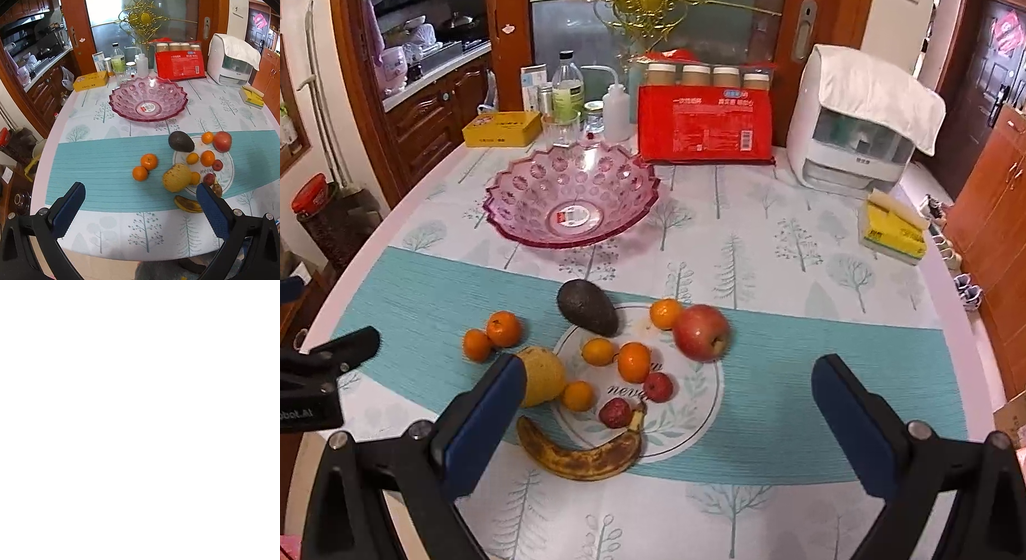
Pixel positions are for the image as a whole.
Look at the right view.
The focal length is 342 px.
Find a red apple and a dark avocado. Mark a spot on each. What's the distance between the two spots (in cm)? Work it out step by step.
Red apple: at (700, 333), depth ≈ 36.1 cm
Dark avocado: at (587, 307), depth ≈ 38.2 cm
Difference in the image plane ≈ 13.0 cm
Depth difference = 38.2 - 36.1 = 2.1 cm
Distance = sqrt(difference in the image plane^2 + depth difference^2) = sqrt(13.0^2 + 2.1^2) = 13.2 cm
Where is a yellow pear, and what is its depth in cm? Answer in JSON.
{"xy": [543, 375], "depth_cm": 30.5}
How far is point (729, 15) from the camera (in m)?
0.63
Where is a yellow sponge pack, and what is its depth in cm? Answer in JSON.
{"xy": [893, 229], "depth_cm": 52.2}
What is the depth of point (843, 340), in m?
0.42
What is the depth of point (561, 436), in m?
0.32
